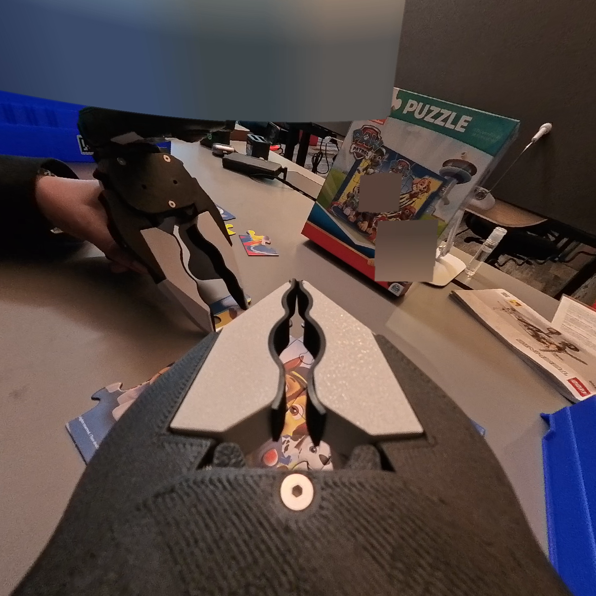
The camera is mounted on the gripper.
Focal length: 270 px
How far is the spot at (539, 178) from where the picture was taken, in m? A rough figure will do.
0.31
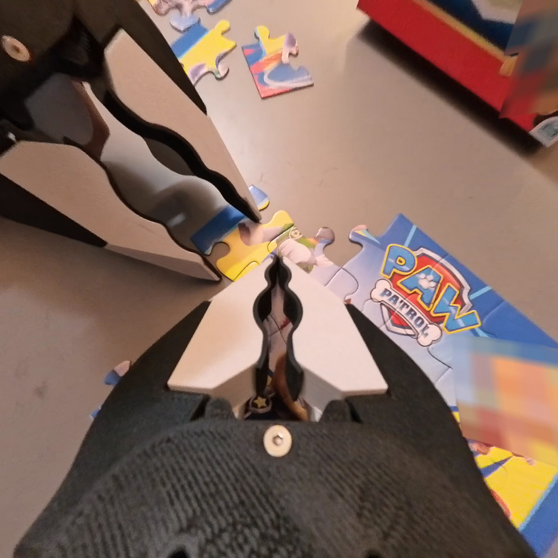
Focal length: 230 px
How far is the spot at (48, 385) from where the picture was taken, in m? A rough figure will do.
0.15
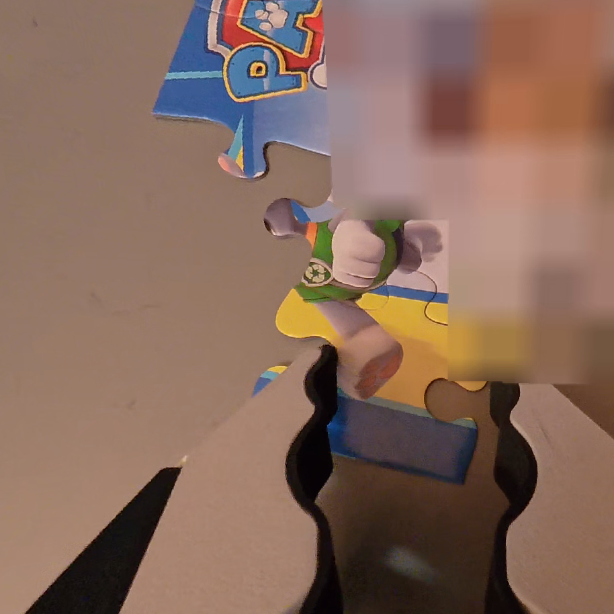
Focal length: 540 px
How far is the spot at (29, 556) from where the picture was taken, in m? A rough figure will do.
0.15
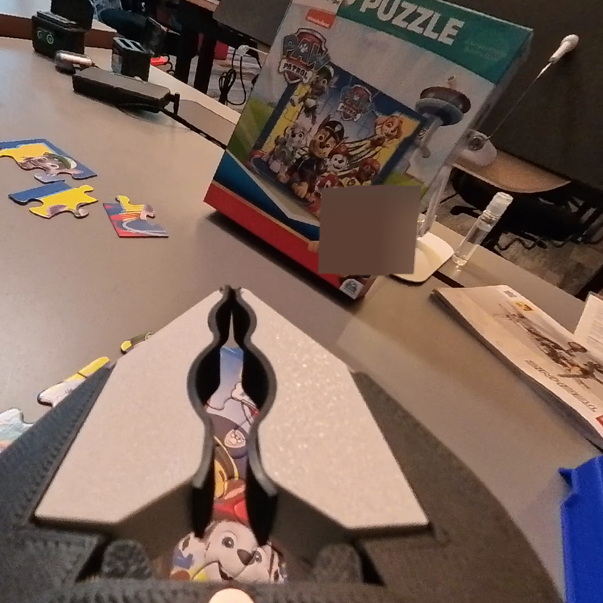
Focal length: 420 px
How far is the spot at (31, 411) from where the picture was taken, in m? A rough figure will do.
0.19
